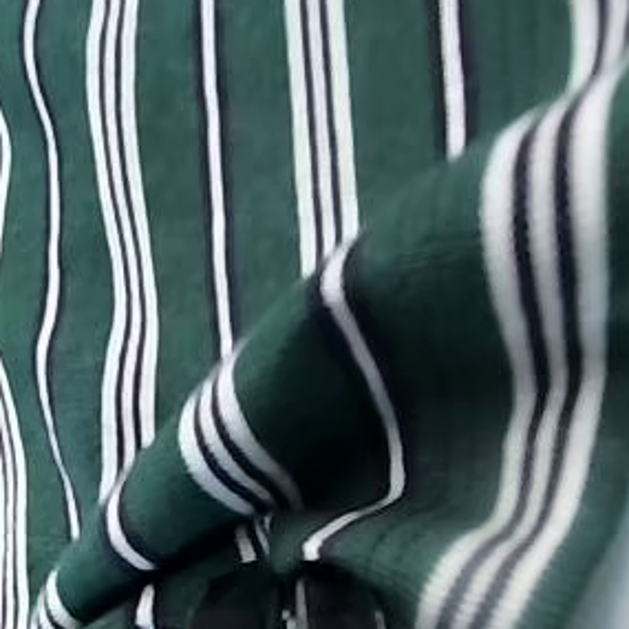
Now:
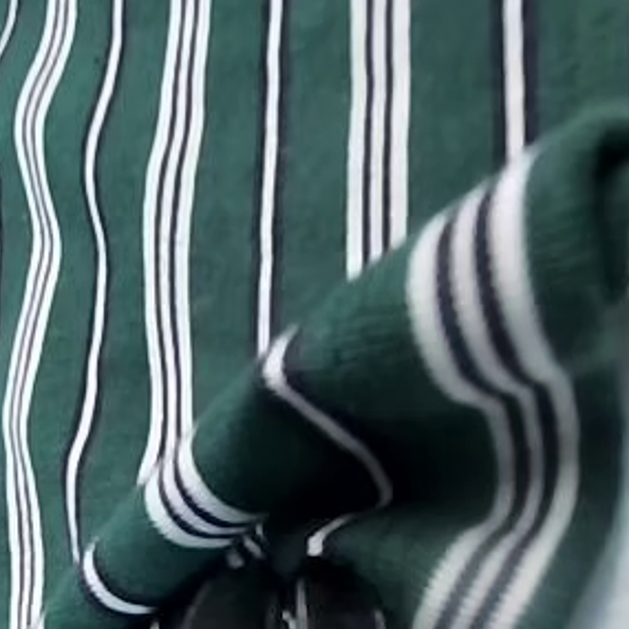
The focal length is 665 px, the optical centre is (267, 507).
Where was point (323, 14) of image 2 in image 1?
out of view
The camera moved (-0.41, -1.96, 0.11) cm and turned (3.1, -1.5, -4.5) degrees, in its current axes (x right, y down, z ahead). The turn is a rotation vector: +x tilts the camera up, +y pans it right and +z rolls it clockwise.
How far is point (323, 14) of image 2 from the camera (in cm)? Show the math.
Match in image 1: out of view, so can't triangulate
Depth ~ 10.1 cm
